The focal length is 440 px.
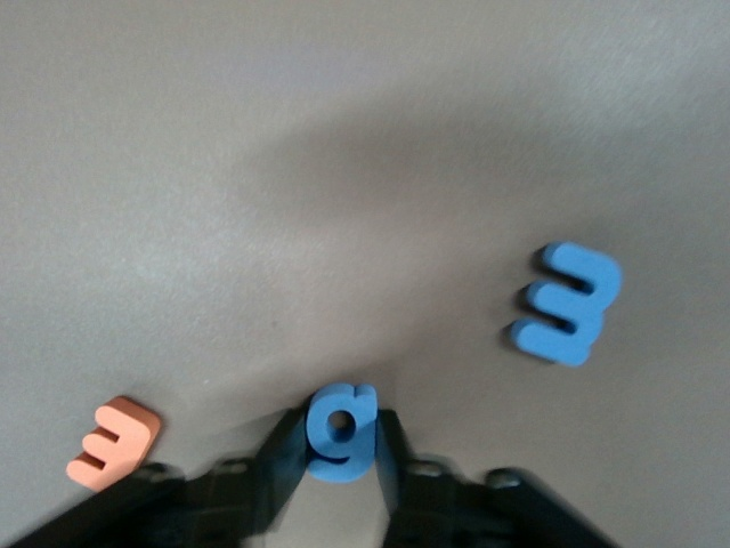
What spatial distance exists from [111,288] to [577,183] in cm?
15.7

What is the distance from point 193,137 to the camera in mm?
139

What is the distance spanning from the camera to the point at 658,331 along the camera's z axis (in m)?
0.150

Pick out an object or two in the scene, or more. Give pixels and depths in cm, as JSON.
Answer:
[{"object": "orange letter", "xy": [112, 442], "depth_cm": 15.2}]

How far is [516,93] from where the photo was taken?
137 mm

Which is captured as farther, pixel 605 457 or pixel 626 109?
pixel 605 457

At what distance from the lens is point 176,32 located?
0.134 m

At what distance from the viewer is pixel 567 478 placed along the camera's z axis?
15.9 cm

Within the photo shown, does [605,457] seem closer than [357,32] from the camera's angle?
No

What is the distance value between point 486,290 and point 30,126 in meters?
0.155

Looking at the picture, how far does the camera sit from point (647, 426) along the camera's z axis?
0.155 m

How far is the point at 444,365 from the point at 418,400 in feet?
0.050

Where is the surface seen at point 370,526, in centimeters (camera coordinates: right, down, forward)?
(0.1, 9.2, 16.3)

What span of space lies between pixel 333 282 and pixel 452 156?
5.6 centimetres

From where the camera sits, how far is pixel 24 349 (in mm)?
151

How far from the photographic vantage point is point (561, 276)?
0.146m

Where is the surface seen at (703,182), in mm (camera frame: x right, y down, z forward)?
(108, -31, 141)
